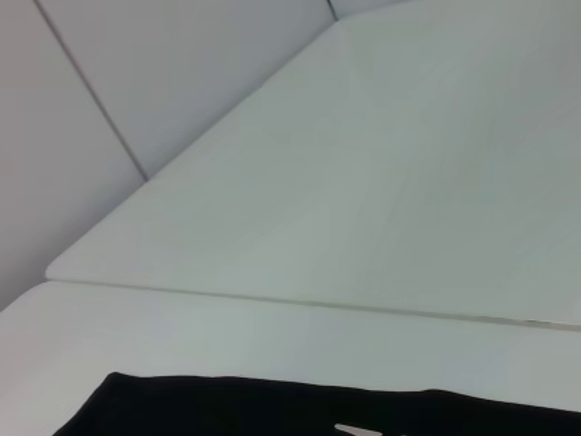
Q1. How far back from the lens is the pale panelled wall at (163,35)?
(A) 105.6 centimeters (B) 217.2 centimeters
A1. A

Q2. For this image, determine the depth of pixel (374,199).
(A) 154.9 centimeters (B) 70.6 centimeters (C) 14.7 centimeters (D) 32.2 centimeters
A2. B

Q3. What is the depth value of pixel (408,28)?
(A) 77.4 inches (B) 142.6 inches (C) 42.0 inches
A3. C

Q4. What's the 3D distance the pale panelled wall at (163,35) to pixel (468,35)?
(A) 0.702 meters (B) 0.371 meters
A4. B

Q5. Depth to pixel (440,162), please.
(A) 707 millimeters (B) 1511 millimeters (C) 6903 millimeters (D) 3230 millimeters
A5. A

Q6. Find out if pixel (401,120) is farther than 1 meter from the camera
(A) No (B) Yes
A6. A

